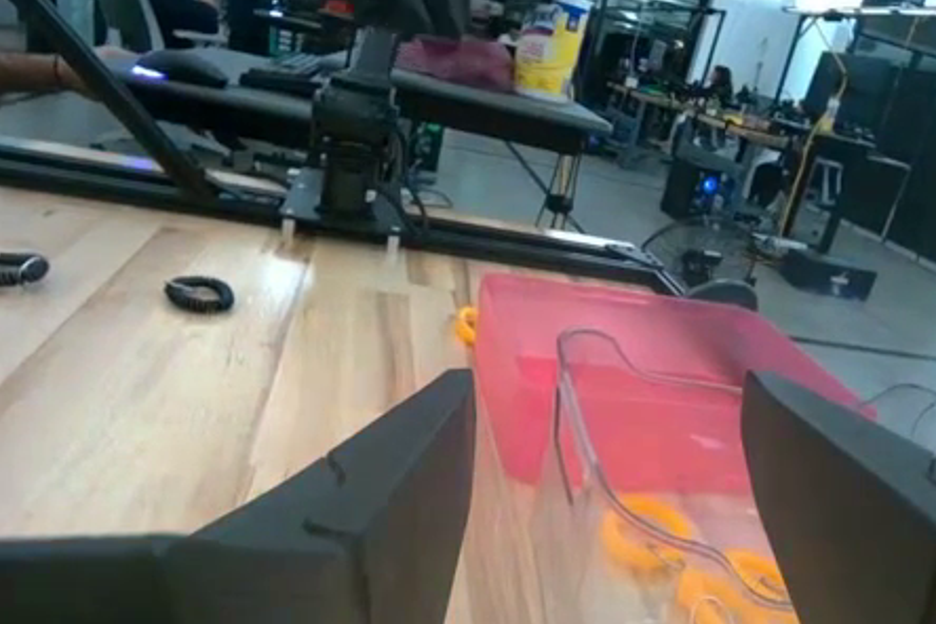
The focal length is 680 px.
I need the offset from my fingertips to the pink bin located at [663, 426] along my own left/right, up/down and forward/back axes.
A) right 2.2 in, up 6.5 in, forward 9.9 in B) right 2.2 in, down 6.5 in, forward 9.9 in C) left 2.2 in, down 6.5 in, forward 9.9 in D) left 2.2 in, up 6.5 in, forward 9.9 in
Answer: B
